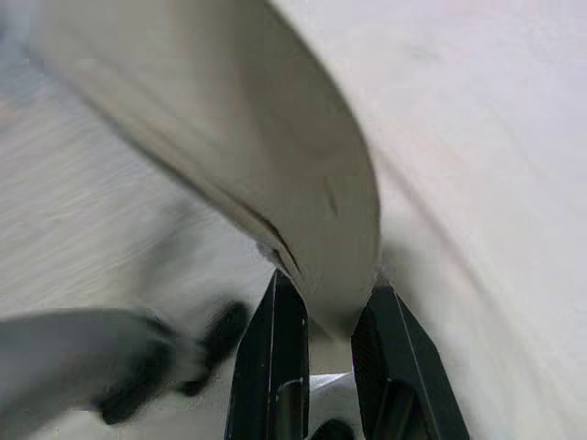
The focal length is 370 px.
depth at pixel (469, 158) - 24.7 centimetres.
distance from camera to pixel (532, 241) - 22.2 centimetres.
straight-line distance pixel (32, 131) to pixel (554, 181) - 111.1 centimetres.
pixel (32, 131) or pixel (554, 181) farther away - Pixel (32, 131).
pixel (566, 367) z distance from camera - 19.8 centimetres.
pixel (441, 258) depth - 23.2 centimetres.
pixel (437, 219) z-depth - 23.9 centimetres.
